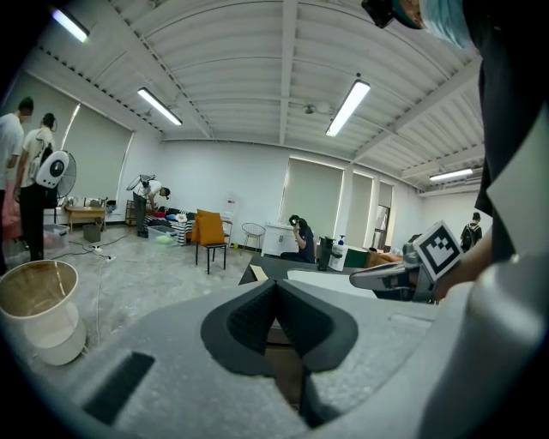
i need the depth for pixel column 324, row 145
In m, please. It's roughly 3.034 meters from the lens.
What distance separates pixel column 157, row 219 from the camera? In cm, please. Pixel column 157, row 219 sits about 258.0 centimeters away.
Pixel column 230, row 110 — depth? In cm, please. It's 214.6 centimeters away.
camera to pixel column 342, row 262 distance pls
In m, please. It's roughly 0.666 meters from the lens.
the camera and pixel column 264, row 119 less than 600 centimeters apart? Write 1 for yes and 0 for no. 1
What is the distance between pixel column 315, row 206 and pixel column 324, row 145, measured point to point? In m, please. I'd say 1.657 meters.
